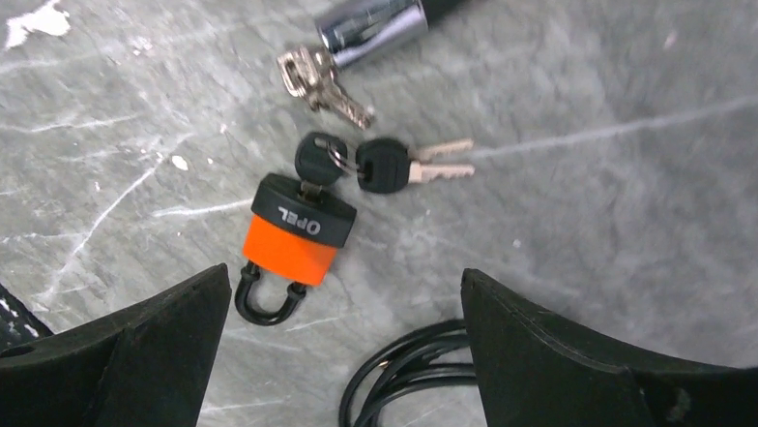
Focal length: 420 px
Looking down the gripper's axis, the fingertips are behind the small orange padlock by 3.8 centimeters.
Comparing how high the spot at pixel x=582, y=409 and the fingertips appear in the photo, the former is lower.
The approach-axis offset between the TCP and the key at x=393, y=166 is 5.8 centimeters.
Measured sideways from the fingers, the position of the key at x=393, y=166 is 2.0 centimeters to the right.
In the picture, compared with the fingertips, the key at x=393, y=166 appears higher.
